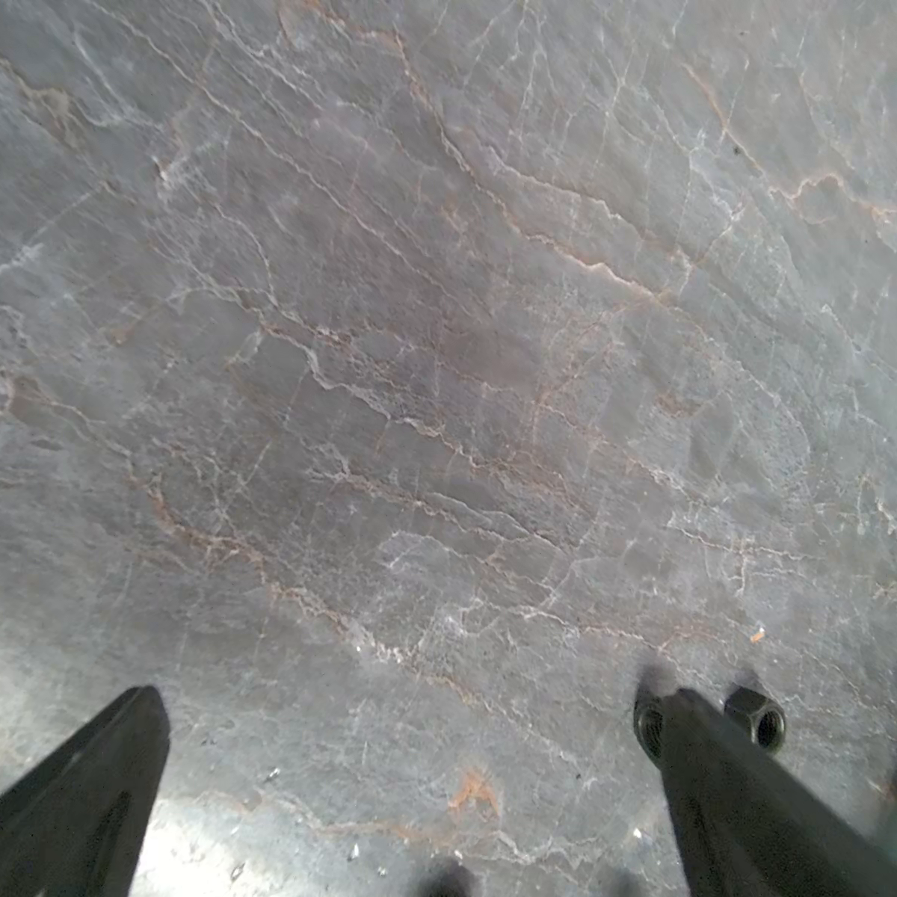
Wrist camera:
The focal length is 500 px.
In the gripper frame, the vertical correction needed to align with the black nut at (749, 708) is 9 centimetres down.
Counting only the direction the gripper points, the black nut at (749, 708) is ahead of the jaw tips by 7 centimetres.
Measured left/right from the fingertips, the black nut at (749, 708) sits 14 centimetres to the right.
